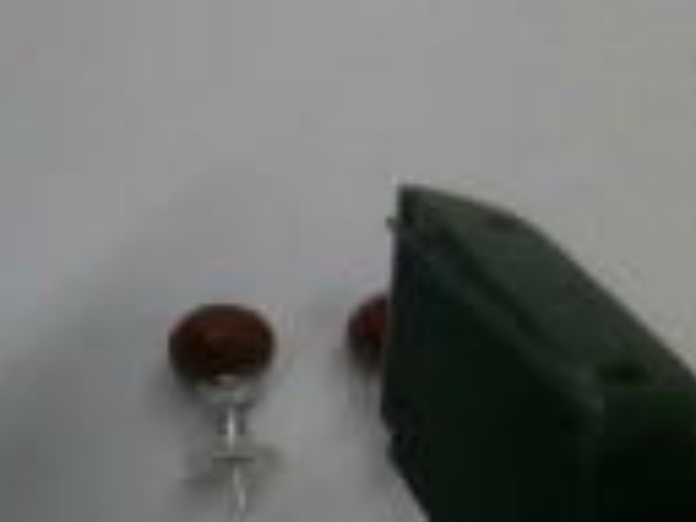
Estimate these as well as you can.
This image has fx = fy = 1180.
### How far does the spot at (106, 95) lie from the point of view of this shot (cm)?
14.5 cm, roughly.

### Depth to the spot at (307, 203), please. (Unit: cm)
That's 14.6 cm.

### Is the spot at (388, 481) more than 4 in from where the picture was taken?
Yes.

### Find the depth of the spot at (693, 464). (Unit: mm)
Somewhere near 78 mm.

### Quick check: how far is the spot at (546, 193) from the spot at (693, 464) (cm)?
Roughly 8.0 cm.

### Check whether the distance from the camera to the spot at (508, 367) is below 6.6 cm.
No.

